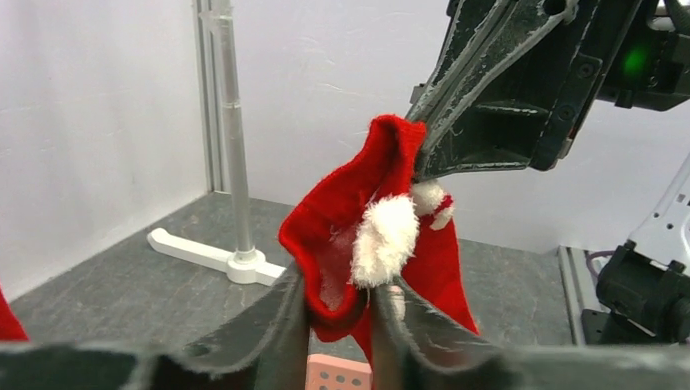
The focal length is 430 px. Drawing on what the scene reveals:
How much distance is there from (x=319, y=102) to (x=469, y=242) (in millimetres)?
389

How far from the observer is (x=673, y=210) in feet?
1.41

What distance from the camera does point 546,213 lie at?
0.77 metres

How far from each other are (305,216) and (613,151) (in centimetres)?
73.9

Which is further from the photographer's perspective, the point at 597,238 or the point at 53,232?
the point at 597,238

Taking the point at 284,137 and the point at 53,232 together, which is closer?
the point at 53,232

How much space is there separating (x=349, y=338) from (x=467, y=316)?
375 mm

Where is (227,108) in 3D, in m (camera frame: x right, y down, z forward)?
(-0.146, -0.107, 0.539)

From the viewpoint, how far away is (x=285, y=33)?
0.83 meters

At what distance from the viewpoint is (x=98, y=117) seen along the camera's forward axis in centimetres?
68.9

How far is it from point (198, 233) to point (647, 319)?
662mm

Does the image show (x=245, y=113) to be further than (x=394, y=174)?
Yes

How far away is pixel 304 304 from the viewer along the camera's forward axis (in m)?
0.11

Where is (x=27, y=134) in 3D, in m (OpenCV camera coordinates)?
(-0.433, -0.082, 0.587)

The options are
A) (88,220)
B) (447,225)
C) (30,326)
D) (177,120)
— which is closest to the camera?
(447,225)

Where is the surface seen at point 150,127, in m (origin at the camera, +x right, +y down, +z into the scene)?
(-0.357, -0.123, 0.793)

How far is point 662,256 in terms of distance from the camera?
0.43 metres

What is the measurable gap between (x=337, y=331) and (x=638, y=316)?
0.44 metres

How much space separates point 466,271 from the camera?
2.260 ft

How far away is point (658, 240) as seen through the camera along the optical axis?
1.421ft

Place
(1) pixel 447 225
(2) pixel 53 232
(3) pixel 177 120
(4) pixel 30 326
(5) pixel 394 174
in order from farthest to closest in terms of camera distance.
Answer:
(3) pixel 177 120, (2) pixel 53 232, (4) pixel 30 326, (1) pixel 447 225, (5) pixel 394 174

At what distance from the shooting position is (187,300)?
0.59 metres

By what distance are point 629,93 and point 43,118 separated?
0.69 m
